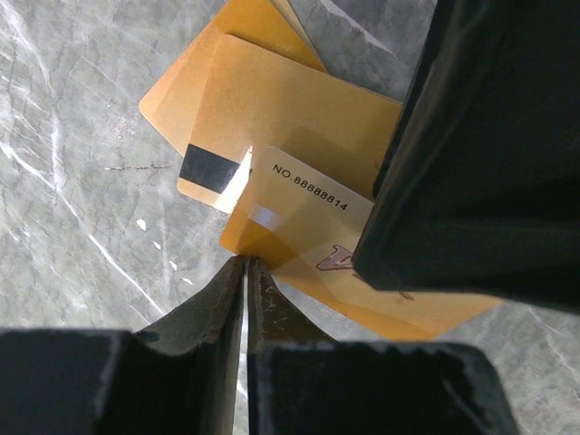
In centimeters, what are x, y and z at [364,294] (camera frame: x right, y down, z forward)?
(2.8, 2.9, 14.9)

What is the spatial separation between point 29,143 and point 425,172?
14.3 centimetres

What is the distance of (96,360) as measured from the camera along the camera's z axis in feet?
0.103

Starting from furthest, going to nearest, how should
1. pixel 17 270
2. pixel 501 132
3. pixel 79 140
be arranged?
pixel 17 270 → pixel 79 140 → pixel 501 132

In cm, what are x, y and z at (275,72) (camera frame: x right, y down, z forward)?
(-0.5, -4.3, 11.8)

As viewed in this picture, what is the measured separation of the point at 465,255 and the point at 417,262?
1.1 centimetres

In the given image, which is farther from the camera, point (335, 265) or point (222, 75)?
point (335, 265)

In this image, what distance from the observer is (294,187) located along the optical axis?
131mm

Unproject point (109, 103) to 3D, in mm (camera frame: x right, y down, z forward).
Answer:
(-63, -39, 131)

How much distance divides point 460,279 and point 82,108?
130 millimetres

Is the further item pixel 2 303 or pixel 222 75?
pixel 2 303

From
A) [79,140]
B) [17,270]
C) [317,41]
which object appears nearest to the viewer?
[317,41]

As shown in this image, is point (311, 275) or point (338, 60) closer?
point (338, 60)

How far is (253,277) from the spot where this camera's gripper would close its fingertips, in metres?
0.033

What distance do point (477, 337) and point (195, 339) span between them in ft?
0.407

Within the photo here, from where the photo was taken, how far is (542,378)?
0.524 feet

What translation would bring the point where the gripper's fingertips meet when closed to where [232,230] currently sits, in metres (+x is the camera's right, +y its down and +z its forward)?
(-0.005, -0.014, -0.005)

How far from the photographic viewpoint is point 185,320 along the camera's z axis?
8.3cm

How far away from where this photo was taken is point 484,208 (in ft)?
0.227

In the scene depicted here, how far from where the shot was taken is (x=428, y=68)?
85 millimetres

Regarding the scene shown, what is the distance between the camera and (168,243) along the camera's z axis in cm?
15.2

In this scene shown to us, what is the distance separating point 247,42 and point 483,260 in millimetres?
87

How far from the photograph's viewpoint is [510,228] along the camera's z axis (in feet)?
0.228

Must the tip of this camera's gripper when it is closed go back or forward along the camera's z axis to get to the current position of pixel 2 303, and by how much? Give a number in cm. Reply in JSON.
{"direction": "forward", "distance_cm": 2.8}

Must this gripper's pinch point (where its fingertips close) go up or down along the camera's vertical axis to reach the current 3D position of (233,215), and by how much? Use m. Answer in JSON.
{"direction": "up", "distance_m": 0.019}

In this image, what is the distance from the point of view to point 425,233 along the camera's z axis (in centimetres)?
8.0

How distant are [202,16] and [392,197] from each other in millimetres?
84
